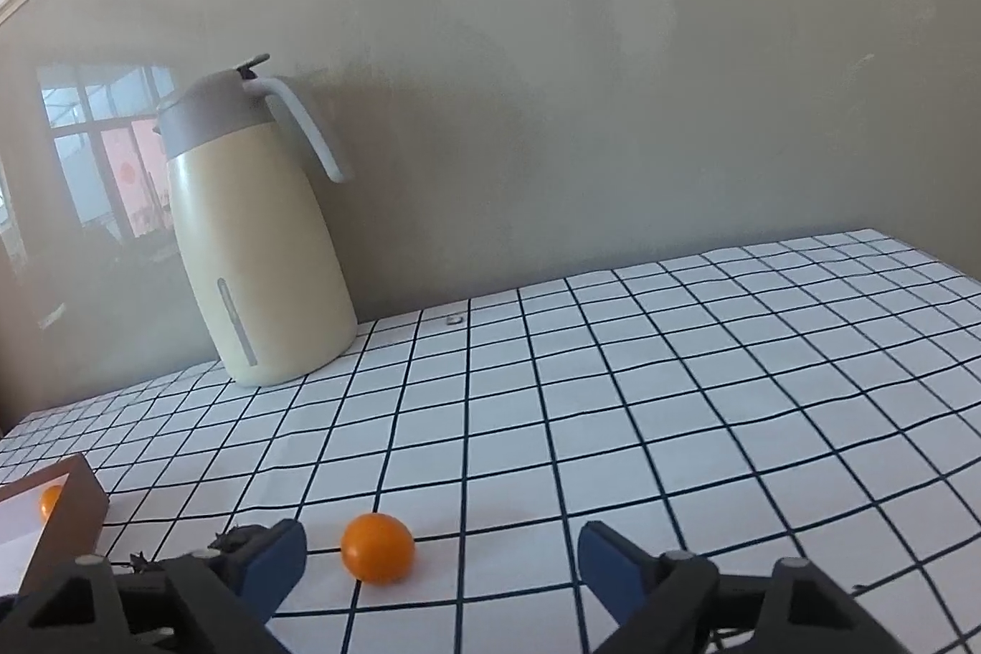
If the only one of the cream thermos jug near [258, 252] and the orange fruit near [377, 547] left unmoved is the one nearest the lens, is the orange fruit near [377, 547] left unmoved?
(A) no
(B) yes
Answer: B
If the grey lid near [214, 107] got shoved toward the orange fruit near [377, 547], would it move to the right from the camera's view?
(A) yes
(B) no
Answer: A
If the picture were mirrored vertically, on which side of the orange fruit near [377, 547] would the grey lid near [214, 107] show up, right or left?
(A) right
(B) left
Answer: B
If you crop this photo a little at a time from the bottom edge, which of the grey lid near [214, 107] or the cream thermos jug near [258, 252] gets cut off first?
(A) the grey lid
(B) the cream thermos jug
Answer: B
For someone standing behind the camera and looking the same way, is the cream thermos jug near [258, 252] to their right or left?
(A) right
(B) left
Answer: B
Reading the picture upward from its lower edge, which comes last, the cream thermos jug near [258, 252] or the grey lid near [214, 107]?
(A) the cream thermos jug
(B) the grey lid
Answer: B
